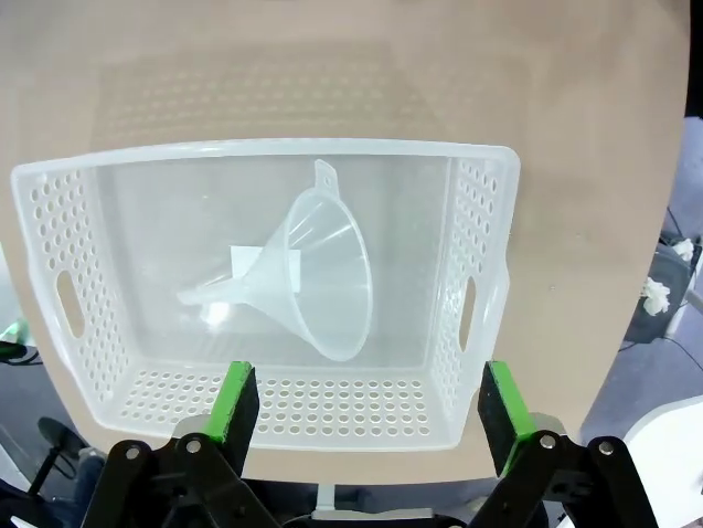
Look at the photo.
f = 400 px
(1) Give the 3D distance separating the white basket seen at x=265, y=148 and the point at x=639, y=81.
Solution: 27.0 cm.
(2) Could you estimate how far the point at x=362, y=160 is from the camera?
Solution: 25.2 cm.
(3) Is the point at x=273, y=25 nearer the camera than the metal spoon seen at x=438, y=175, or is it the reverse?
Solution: I can't tell, because I don't see any metal spoon.
